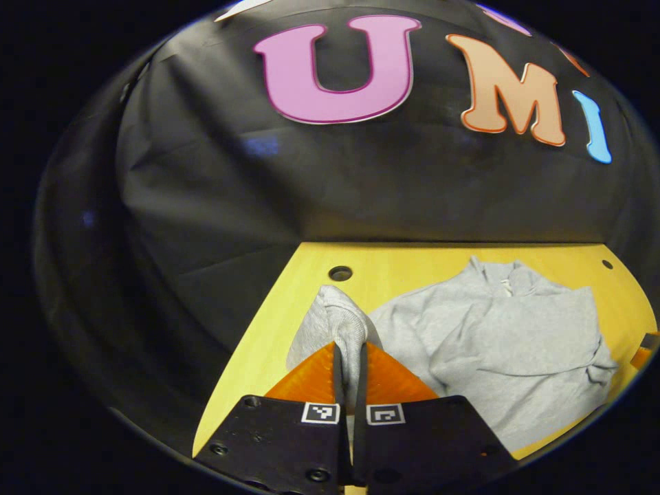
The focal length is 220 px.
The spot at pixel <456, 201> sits 42.4 centimetres from the camera.
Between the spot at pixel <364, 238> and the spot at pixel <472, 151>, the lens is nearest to the spot at pixel <472, 151>.
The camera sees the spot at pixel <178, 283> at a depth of 54.2 centimetres.
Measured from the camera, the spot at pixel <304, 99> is 33.6 centimetres away.
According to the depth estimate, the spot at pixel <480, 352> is 20.9 centimetres from the camera.
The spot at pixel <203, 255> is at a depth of 53.3 centimetres.
